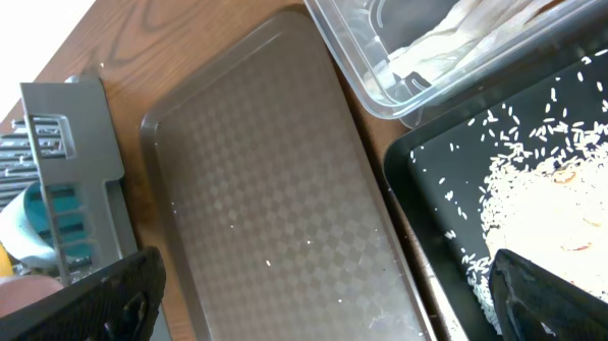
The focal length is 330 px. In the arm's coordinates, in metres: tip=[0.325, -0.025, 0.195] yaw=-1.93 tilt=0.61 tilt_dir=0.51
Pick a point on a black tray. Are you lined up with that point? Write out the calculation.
Black tray: pixel (521, 82)
Spot straight below the gripper: (440, 189)
Error right in the image ≈ 0.056 m
Error up in the image ≈ 0.082 m
Image right, in the arm's axes = (cos(yaw), sin(yaw)) = (cos(-1.93), sin(-1.93)) = (-0.352, -0.936)
Image up, in the arm's axes = (-sin(yaw), cos(yaw)) = (0.936, -0.352)
Move = error right · image right + error up · image up = 0.056 · (-0.352, -0.936) + 0.082 · (0.936, -0.352) = (0.057, -0.081) m
Goal = tip + move = (0.325, -0.025) + (0.057, -0.081) = (0.382, -0.106) m
Distance to move = √(0.057² + (-0.081)²) = 0.099 m
Lined up (within 0.02 m)? 0.099 ≥ 0.02, so no
